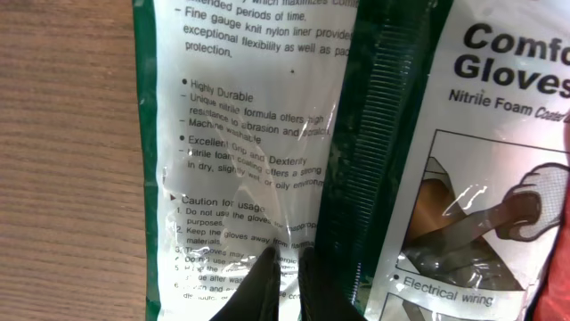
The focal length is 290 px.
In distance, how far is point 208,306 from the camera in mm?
97

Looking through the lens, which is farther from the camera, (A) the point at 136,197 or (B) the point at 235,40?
(A) the point at 136,197

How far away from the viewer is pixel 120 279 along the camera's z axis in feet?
0.353

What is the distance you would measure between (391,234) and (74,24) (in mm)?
110

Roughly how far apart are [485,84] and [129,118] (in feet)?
0.327

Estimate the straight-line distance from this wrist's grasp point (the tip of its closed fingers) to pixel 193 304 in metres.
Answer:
0.034

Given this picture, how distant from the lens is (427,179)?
0.071m

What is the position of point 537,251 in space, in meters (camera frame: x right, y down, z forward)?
(0.065, 0.024, 0.074)

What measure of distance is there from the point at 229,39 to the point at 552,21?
0.075 m

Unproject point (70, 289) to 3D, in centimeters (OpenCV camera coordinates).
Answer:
(-8.3, 5.0, 11.1)

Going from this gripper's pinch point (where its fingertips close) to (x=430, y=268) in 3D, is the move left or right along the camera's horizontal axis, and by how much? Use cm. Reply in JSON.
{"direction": "right", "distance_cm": 3.9}

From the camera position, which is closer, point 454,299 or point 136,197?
point 454,299

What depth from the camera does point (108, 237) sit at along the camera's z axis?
104mm

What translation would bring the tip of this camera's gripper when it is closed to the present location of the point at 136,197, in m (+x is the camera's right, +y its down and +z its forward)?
(-0.050, -0.021, 0.003)

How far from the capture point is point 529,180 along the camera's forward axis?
0.070 meters

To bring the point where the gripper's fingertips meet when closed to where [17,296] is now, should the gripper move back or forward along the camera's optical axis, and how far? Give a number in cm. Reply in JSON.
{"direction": "forward", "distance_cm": 1.9}

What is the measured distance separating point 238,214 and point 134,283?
0.189 ft

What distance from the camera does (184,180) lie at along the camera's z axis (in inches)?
3.29

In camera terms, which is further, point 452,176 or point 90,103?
point 90,103

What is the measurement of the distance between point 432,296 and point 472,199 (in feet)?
0.091

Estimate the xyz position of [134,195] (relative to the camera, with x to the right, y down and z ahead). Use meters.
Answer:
(-0.051, 0.012, 0.098)

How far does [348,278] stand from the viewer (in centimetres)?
8.1

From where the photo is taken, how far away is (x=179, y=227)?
89 millimetres

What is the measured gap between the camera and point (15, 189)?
0.335 feet

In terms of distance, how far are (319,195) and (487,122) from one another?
0.044 metres
